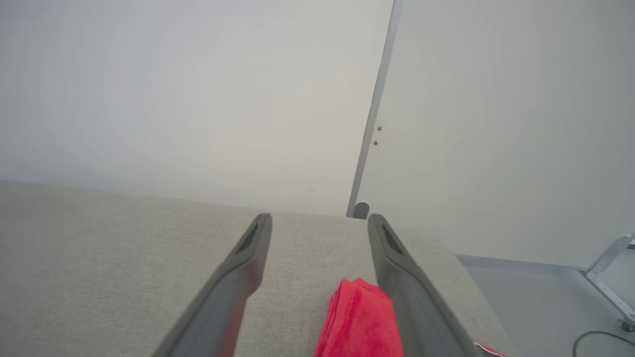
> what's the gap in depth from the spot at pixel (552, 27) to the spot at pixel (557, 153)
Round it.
0.14m.
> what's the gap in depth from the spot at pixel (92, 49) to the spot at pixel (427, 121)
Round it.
0.17m.
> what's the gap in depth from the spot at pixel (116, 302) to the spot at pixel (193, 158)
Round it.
0.34m.
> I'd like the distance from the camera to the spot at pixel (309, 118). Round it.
0.57m.
